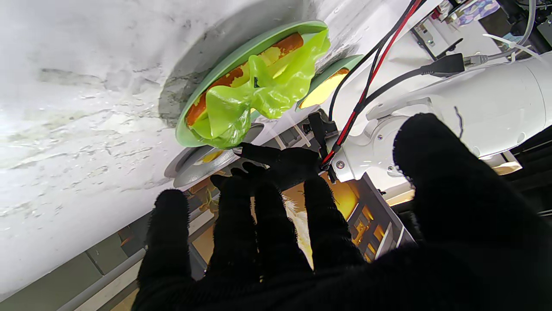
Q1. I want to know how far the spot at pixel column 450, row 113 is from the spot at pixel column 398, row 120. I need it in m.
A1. Just about 0.06 m.

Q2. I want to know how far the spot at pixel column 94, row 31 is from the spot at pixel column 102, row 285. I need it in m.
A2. Just about 0.54 m.

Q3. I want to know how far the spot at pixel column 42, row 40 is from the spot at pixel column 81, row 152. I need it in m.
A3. Just about 0.11 m.

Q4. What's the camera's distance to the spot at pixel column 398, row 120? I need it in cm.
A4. Approximately 30 cm.

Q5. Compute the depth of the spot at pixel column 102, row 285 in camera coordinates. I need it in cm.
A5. That's 46 cm.

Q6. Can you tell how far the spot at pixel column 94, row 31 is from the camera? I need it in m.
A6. It's about 0.10 m away.

